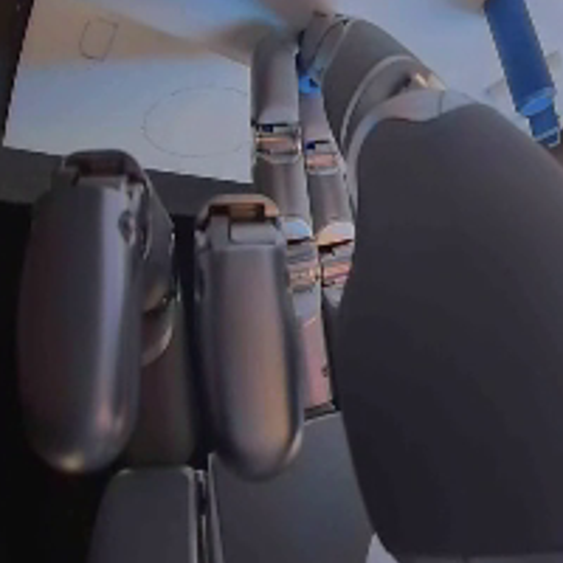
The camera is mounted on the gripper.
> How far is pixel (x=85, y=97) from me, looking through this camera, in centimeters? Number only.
14.9
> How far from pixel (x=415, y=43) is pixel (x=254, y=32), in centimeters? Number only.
7.1
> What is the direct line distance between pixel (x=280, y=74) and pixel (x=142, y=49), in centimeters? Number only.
5.7
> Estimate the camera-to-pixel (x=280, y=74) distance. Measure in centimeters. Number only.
11.6
